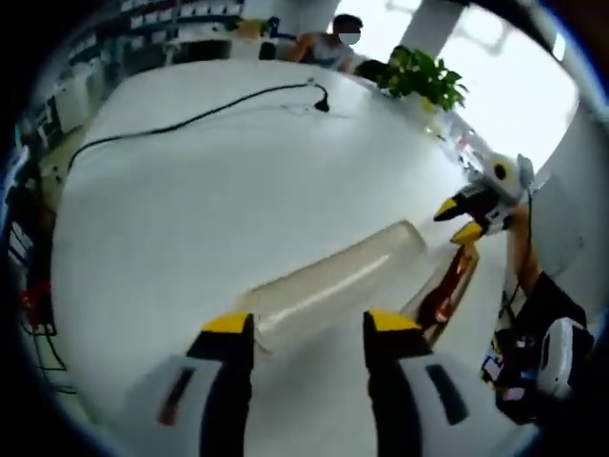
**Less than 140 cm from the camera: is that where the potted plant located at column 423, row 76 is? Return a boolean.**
true

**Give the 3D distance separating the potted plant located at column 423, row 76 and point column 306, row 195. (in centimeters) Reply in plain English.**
91.3 cm

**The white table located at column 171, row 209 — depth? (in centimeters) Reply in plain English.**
Maybe 16.6 cm.

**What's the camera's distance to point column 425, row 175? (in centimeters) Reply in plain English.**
It's about 39.7 cm away.

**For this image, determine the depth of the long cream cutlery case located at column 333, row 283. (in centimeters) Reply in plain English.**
The camera is 18.0 cm from the long cream cutlery case located at column 333, row 283.

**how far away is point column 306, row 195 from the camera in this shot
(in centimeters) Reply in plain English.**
That's 23.3 cm.

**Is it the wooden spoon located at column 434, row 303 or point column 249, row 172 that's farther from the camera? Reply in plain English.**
Point column 249, row 172 is more distant.

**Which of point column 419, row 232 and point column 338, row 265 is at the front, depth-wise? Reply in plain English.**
Going with point column 338, row 265.

